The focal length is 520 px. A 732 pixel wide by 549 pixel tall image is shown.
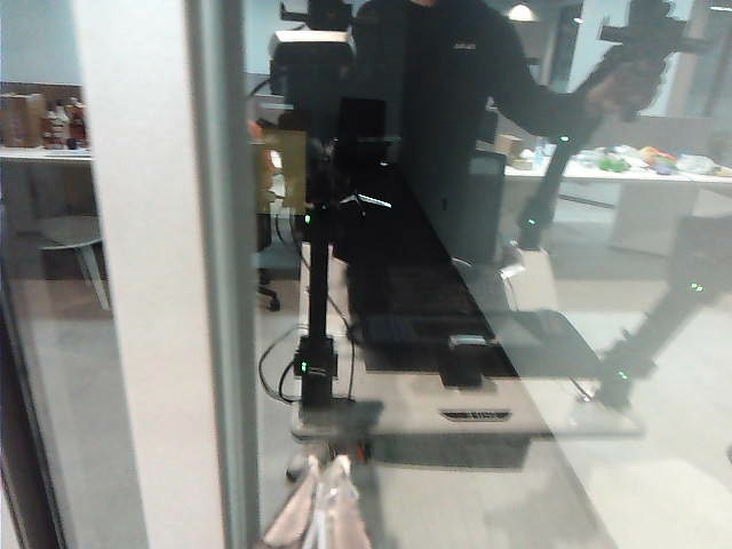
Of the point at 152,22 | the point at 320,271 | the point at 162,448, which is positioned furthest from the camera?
the point at 320,271

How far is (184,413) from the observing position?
222 millimetres

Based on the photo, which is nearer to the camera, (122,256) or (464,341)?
(122,256)

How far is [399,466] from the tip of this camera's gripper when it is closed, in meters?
0.890

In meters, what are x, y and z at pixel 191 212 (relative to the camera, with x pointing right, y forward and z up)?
(-0.068, 0.191, 0.023)

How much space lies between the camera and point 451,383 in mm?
1124

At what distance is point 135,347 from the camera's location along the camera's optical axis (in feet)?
0.679

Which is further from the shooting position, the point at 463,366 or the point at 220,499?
the point at 463,366

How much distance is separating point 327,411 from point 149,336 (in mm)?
849

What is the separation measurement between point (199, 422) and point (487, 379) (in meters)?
0.988

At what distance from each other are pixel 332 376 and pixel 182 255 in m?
0.847

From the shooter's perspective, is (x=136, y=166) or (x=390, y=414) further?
(x=390, y=414)

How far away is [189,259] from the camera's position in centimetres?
19.8

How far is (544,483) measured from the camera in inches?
36.05

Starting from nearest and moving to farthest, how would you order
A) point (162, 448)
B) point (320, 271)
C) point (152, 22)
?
1. point (152, 22)
2. point (162, 448)
3. point (320, 271)

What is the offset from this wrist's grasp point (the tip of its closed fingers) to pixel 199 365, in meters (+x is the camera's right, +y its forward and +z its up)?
(-0.064, 0.121, 0.001)

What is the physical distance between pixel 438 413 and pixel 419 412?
3.9 cm

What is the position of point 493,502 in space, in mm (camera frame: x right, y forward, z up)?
(196, 868, -378)

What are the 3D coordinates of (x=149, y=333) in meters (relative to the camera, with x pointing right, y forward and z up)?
(-0.090, 0.206, -0.023)

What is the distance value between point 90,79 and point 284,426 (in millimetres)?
913

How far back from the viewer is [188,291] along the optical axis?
0.202m

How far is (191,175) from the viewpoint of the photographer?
0.612 feet

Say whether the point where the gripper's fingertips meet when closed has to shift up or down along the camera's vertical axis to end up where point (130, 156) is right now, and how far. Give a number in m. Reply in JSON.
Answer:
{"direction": "up", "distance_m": 0.079}

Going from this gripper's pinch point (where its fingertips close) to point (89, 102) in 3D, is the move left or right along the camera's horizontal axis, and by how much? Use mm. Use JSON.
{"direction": "left", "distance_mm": 85}

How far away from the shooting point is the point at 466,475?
92.1 centimetres

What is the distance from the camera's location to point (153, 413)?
0.220 m

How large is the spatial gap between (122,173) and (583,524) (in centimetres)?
89.4
